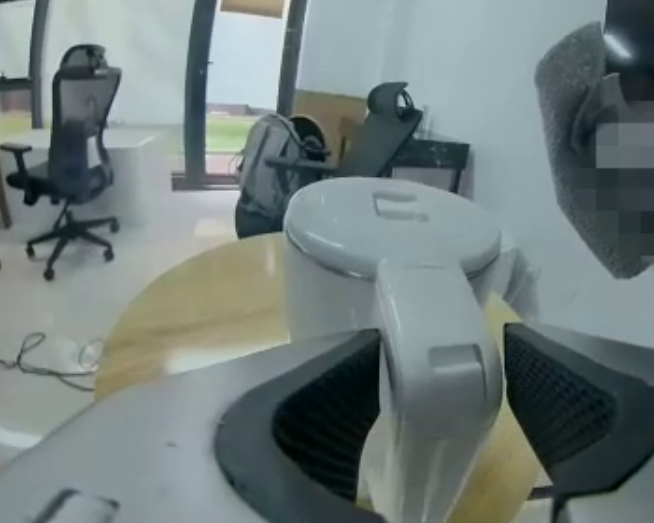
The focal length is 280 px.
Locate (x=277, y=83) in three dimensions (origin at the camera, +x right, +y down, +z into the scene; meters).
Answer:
(-0.529, -1.503, 2.238)

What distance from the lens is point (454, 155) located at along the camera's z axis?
124.7 centimetres

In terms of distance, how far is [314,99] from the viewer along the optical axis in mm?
2053

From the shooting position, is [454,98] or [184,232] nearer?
[454,98]

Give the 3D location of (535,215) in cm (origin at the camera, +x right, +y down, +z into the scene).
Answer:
(83.5, -14.9, 93.3)

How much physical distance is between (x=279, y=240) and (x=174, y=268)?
7.96 inches

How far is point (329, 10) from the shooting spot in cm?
174.9

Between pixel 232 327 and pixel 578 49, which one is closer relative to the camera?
pixel 578 49

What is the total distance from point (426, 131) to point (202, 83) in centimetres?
193.1

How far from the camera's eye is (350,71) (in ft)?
6.645

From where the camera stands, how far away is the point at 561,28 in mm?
562

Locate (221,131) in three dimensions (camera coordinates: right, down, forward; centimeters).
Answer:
(-99.7, -108.0, 241.9)

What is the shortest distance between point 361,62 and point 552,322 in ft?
7.593

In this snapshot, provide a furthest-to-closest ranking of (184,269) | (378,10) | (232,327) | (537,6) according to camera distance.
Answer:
(378,10) > (537,6) > (184,269) > (232,327)

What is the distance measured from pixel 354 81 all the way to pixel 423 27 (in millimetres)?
771

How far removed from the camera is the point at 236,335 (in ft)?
1.287

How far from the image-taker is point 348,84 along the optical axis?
6.846ft

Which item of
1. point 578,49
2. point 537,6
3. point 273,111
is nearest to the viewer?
point 578,49

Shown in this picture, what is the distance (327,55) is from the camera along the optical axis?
6.407ft

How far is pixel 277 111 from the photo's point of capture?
7.746ft

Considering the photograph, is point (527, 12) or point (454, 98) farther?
point (454, 98)

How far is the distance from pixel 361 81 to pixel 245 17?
3.782 ft

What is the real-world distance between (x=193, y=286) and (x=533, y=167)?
3.879ft
